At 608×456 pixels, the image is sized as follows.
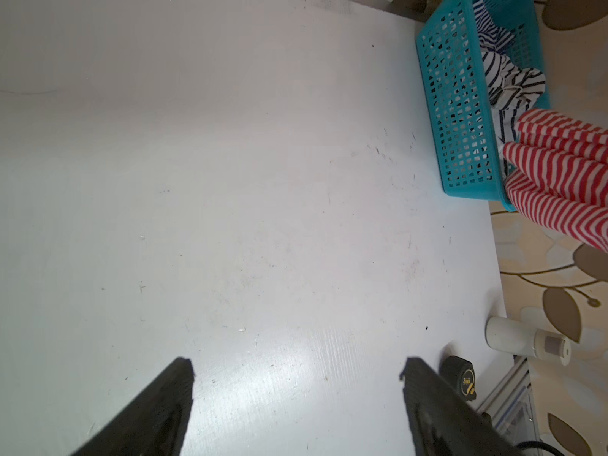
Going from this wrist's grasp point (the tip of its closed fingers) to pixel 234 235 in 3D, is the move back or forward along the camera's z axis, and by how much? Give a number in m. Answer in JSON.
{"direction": "forward", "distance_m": 0.179}

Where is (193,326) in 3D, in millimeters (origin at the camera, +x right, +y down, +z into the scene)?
(-109, 91, 250)

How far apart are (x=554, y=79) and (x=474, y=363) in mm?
534

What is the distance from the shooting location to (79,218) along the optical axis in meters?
0.21

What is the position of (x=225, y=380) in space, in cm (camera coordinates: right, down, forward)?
(-8.2, 14.8, 26.2)

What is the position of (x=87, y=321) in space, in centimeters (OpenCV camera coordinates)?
(-18.0, 7.2, 20.8)

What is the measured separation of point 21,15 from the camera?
0.20m

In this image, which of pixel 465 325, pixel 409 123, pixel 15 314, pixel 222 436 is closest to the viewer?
pixel 15 314

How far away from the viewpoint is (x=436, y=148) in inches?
18.76

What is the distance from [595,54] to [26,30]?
0.78 m

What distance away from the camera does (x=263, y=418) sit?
28.1 cm

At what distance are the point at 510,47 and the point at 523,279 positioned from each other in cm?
46.8

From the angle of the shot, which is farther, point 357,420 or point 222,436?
point 357,420

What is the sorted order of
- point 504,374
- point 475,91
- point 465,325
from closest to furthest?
point 475,91
point 465,325
point 504,374

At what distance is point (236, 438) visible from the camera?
0.27 metres

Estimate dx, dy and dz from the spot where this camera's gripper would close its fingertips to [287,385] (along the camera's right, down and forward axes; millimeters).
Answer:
(-17, 122, 202)

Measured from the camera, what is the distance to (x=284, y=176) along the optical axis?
310 millimetres

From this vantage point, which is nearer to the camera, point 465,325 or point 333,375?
point 333,375

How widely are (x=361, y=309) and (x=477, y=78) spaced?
356 mm

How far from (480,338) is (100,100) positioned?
0.69 metres

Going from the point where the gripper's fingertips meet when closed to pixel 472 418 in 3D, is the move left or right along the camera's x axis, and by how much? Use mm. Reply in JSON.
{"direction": "right", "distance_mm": 46}

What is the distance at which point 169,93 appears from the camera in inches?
9.79

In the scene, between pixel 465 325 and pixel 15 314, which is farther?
pixel 465 325

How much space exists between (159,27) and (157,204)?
6.50 inches

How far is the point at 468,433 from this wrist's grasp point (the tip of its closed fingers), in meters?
0.05

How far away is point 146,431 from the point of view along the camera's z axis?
0.07 meters

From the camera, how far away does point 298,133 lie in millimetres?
324
